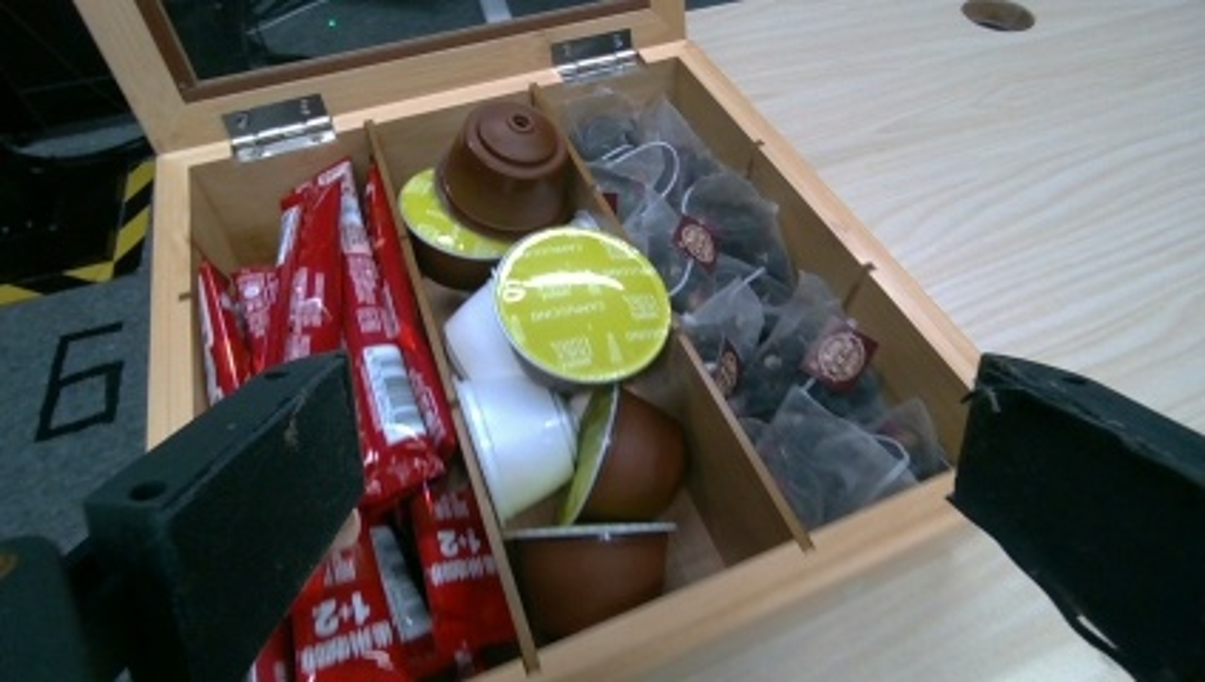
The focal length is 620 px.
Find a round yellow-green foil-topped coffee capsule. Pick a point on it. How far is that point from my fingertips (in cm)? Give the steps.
Where the fingertips would meet: at (655, 382), depth ≈ 11.4 cm
Round yellow-green foil-topped coffee capsule: at (578, 291), depth ≈ 18.4 cm
Forward = object depth - fingertip depth = 18.4 - 11.4 = 7.0 cm
Right of the fingertips ≈ -1.7 cm
Down from the fingertips ≈ -2.2 cm
Total distance = sqrt(forward^2 + right^2 + down^2) = sqrt(7.0^2 + (-1.7)^2 + (-2.2)^2) = 7.5 cm
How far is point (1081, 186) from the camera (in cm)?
34.1
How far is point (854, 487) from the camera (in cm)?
17.3
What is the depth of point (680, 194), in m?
0.251
